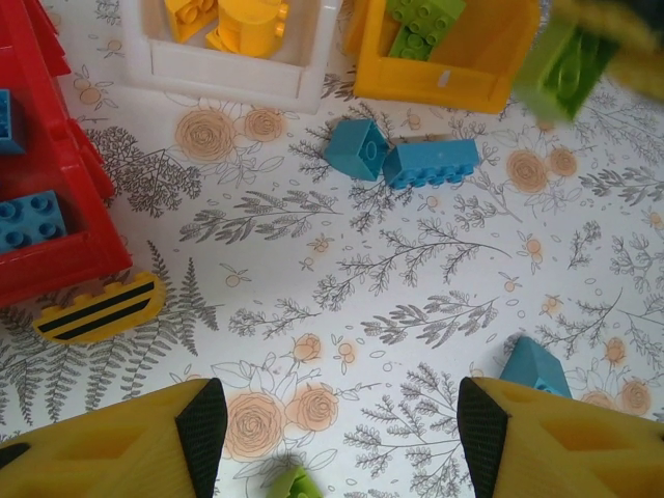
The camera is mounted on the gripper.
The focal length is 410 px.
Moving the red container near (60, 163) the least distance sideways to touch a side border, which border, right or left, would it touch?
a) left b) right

a) left

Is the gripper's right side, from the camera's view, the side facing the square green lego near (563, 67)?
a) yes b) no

a) yes

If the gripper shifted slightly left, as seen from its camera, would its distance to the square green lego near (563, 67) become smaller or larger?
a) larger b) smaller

a) larger

